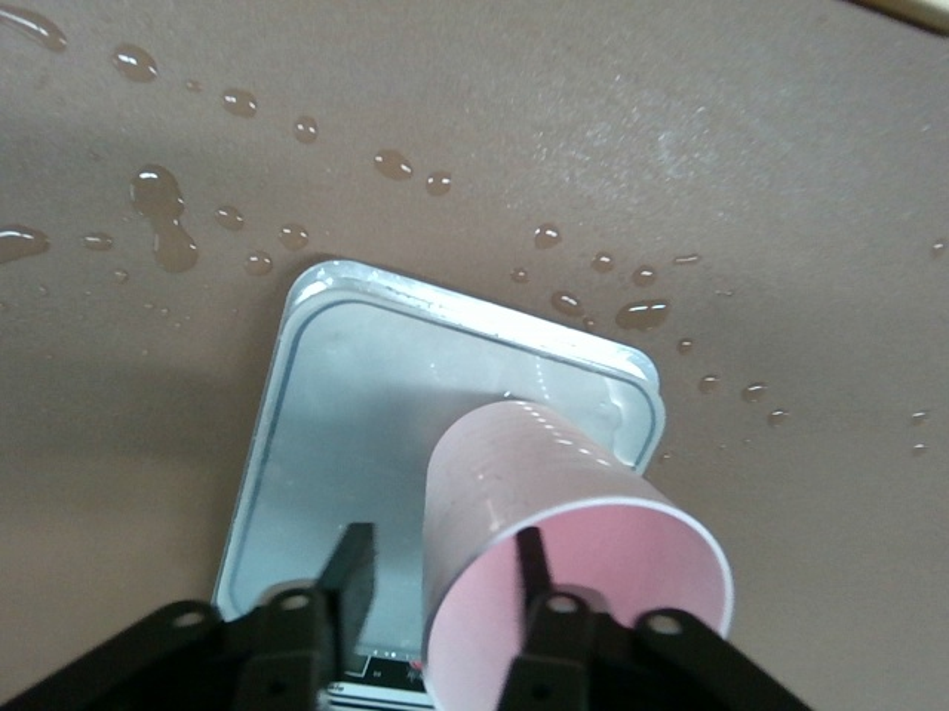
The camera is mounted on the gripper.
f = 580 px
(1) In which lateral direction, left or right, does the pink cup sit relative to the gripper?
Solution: right
